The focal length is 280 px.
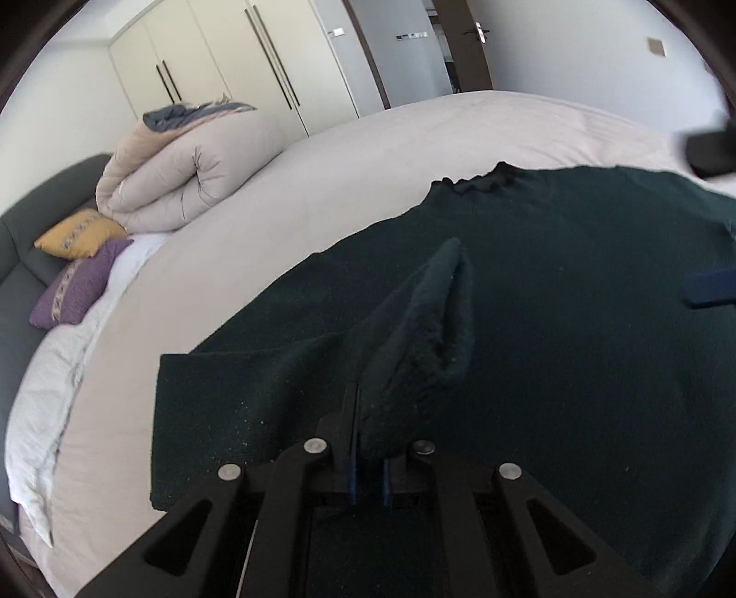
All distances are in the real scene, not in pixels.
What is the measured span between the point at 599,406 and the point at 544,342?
47 millimetres

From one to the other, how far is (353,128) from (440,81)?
3.08m

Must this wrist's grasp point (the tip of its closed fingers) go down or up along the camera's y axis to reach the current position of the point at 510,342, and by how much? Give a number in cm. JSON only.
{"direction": "up", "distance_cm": 2.2}

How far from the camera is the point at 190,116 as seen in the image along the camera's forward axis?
2.157 ft

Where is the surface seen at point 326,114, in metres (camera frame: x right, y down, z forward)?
(-0.313, -1.512, 1.689)

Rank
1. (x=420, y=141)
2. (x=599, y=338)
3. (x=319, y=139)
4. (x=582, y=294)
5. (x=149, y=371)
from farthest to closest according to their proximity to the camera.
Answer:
(x=319, y=139) > (x=420, y=141) > (x=149, y=371) > (x=582, y=294) > (x=599, y=338)

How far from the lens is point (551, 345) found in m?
0.13

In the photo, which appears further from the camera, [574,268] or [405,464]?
[574,268]

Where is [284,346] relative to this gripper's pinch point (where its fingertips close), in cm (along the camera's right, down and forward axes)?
(-5.8, -1.5, 6.0)

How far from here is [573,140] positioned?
1.044ft

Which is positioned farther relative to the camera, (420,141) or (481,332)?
(420,141)

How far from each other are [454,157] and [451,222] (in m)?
0.21

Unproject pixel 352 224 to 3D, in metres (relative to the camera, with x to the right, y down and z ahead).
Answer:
(-0.018, -0.102, 0.299)

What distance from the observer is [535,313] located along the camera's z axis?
0.471ft

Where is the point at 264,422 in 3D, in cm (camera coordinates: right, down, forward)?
(-6.0, 6.0, 14.7)

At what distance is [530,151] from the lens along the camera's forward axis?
1.031 feet

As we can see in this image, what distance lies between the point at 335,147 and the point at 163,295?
0.57 m

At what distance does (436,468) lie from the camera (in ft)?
0.24

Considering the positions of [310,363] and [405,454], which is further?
[310,363]

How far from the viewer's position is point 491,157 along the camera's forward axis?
12.91 inches

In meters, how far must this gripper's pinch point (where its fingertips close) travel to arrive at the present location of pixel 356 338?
0.04

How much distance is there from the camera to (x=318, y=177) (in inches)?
19.21

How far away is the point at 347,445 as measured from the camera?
8.5 centimetres

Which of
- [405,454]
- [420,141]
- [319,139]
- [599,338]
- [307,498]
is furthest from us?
[319,139]

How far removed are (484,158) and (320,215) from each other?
245 mm

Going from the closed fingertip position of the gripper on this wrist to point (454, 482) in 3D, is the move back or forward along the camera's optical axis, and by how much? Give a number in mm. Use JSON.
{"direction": "back", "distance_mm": 66}

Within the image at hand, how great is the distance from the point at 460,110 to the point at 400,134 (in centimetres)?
28.8
